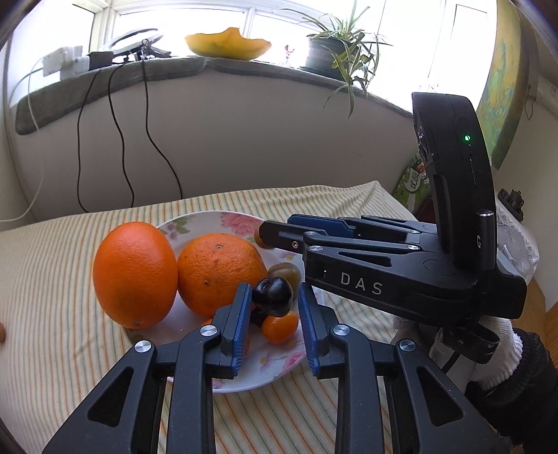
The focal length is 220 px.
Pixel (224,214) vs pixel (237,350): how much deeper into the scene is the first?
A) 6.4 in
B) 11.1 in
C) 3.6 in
A)
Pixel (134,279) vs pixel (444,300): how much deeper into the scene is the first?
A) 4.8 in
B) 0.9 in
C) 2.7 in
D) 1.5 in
D)
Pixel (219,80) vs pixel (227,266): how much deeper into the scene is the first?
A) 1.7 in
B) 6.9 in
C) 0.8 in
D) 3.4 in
B)
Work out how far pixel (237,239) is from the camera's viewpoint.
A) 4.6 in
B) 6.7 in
B)
